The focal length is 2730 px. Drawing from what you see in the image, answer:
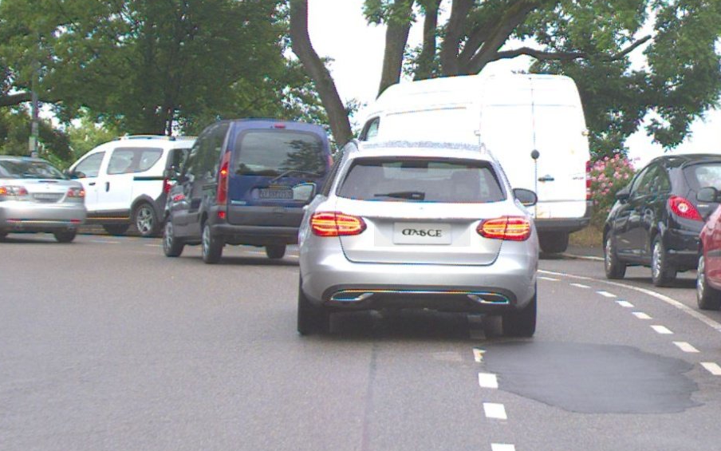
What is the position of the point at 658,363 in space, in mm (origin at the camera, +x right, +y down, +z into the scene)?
(1953, 899, 17893)

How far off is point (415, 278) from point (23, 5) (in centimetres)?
4764

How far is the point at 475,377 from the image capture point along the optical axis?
16704 millimetres

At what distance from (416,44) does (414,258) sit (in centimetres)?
3422

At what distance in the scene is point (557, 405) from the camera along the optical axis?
49.7ft

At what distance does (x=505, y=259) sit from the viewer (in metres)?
19.2

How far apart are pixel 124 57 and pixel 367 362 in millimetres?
40672

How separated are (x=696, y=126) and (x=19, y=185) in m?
14.1

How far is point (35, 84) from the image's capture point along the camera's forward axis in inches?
2630

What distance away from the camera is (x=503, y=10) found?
176ft

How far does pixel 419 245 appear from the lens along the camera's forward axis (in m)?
19.1

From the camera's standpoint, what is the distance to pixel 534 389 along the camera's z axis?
16021 mm

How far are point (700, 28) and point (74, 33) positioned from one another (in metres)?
24.5

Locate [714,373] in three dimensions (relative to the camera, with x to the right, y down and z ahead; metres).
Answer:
(2.25, 0.94, 17.34)

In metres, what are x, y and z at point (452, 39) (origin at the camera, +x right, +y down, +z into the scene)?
(1.85, -3.70, 54.84)

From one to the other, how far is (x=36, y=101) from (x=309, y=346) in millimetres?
49976

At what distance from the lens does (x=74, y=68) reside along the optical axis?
6435 cm

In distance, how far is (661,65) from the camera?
52.5 meters
